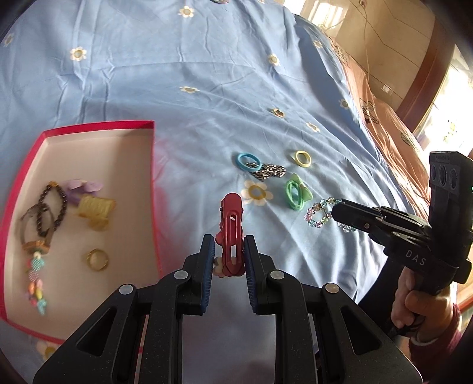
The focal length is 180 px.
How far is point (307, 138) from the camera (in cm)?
36.0
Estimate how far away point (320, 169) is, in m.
0.313
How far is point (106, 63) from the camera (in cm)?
28.6
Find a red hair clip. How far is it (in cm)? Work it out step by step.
Position in the image: (232, 233)
Opposite edges: (216, 235), (243, 234)
Apparent span = √((243 - 216)² + (235 - 234)²) = 27 px
Actual span ≈ 1.8 cm
Depth = focal length · actual span / apparent span = 180 · 1.8 / 27 = 12.0 cm
